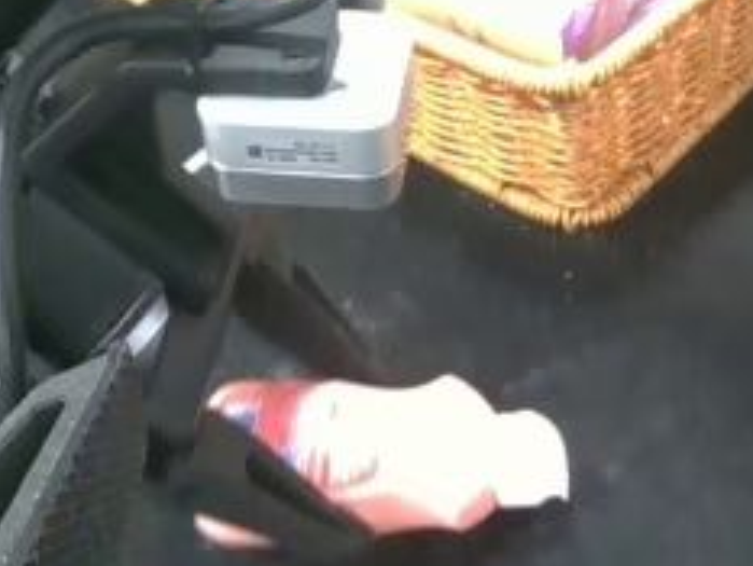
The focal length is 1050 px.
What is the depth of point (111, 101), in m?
0.226
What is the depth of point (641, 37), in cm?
34.2
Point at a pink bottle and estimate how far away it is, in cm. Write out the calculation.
Location: (421, 460)
Endpoints: (387, 388), (392, 530)
Apparent size = √((392 - 387)² + (530 - 388)²) = 142 px
Actual size ≈ 4.3 cm
Depth = focal length × actual size / apparent size = 1050 × 4.3 / 142 = 31.8 cm
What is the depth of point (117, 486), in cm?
11.9
